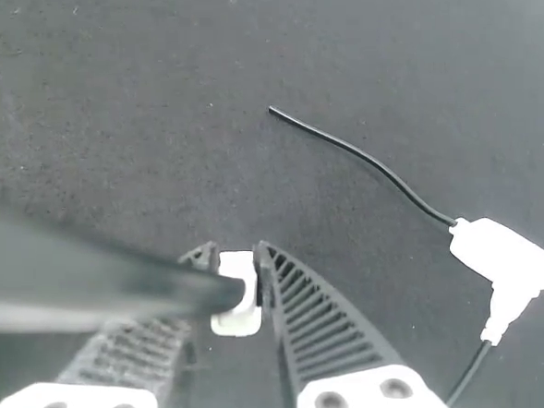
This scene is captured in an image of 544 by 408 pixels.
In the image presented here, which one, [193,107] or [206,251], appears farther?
[193,107]

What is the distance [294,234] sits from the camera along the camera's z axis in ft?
0.74

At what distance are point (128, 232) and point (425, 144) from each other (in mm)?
186

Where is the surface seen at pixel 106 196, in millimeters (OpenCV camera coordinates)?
(-84, -4, 213)

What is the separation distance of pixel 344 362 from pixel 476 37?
30.5 centimetres

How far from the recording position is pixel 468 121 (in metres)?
0.28

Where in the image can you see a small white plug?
(235,309)

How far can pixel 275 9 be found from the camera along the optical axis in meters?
0.28

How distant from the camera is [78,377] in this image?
0.08 metres

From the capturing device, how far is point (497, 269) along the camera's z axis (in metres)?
0.23

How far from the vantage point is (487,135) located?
0.919 ft

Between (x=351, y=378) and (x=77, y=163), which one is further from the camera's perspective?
(x=77, y=163)

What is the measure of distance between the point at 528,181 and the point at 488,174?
0.03m

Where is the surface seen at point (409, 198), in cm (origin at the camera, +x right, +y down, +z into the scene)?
(8.1, -0.4, 24.9)

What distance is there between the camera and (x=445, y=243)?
9.65 inches

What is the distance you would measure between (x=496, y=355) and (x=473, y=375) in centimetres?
1.9

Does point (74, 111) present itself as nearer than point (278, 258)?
No

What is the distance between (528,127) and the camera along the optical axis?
0.29m

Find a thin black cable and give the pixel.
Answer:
(368, 160)
